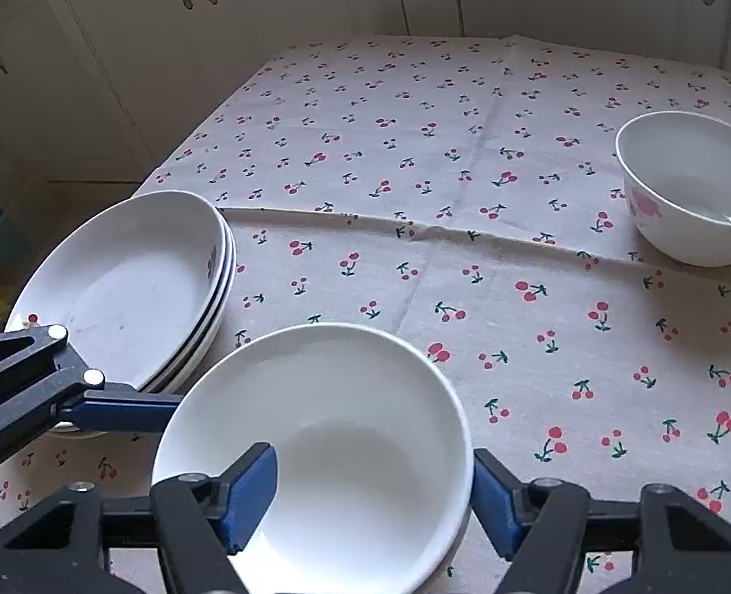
Question: Distance of the surface at (22, 498) from the lens, in cm? Return JSON.
Answer: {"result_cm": 25.8}

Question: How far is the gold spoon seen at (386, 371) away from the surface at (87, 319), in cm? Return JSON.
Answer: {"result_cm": null}

Question: Point to a plain white bowl. Return JSON.
Answer: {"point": [342, 466]}

